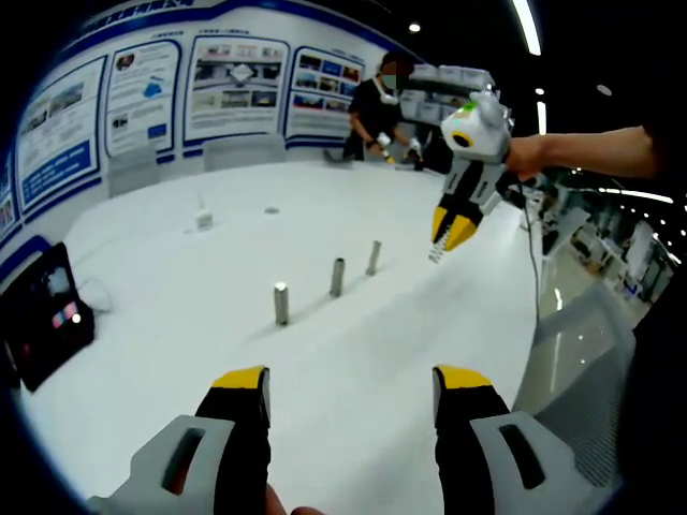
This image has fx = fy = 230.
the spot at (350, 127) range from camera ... 95 inches
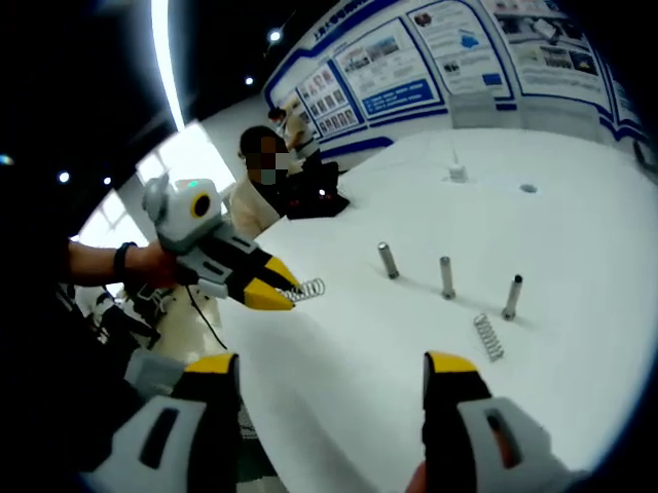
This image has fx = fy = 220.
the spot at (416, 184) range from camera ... 19 inches
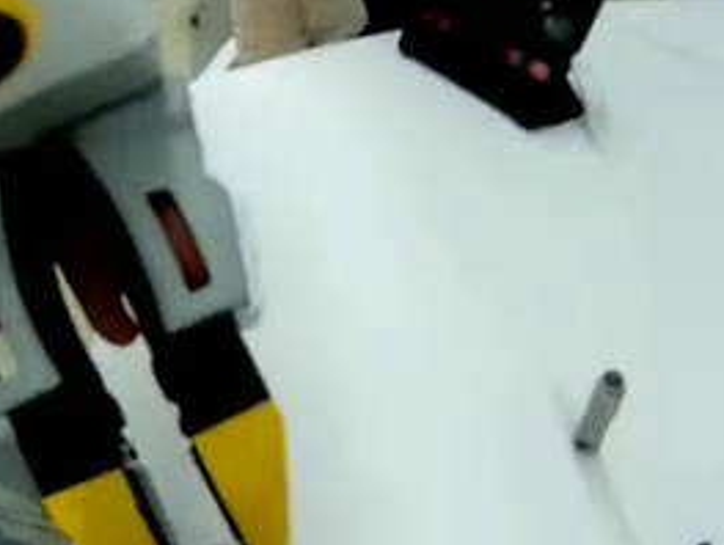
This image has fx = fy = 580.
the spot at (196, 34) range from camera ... 114 inches
